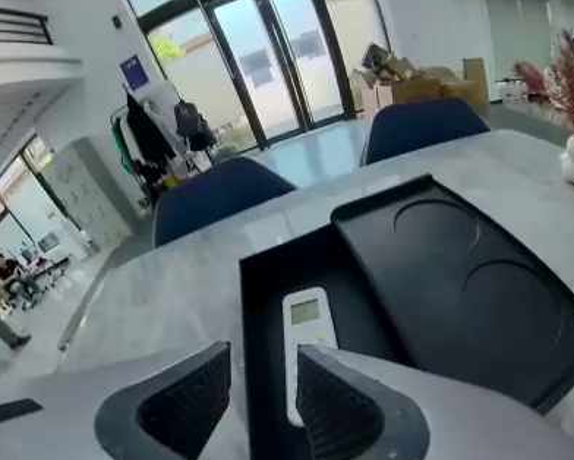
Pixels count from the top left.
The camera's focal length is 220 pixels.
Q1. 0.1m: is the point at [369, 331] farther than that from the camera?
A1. yes

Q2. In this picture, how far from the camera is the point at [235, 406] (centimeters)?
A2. 16.9cm

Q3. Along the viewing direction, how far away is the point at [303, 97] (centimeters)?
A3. 320.7cm

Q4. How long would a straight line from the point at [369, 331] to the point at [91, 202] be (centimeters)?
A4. 440.6cm

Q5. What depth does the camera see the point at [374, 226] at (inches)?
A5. 8.4in

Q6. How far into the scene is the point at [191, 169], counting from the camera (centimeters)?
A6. 297.8cm

